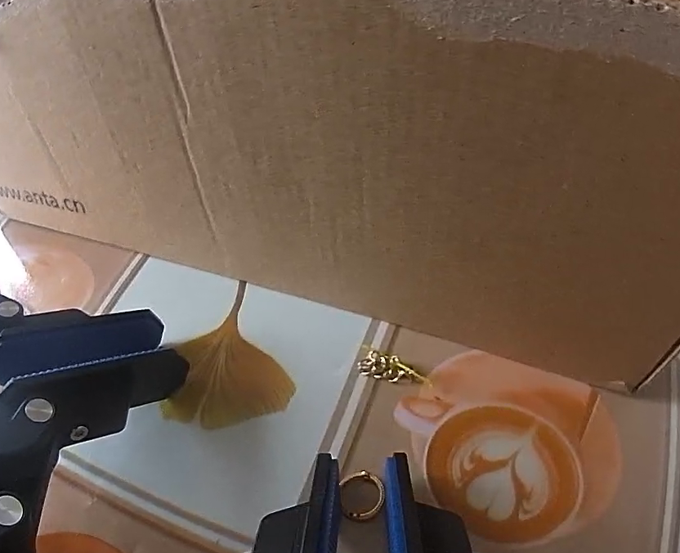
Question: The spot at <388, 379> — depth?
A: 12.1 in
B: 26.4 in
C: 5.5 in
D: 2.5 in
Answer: C

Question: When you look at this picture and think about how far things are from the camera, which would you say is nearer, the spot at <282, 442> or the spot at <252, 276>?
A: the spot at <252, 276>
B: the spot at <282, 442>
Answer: B

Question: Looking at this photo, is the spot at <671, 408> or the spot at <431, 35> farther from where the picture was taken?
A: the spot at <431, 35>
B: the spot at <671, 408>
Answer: B

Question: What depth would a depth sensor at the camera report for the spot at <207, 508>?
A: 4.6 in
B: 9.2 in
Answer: A

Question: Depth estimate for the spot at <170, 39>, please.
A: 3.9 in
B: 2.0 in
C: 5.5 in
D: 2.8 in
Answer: A

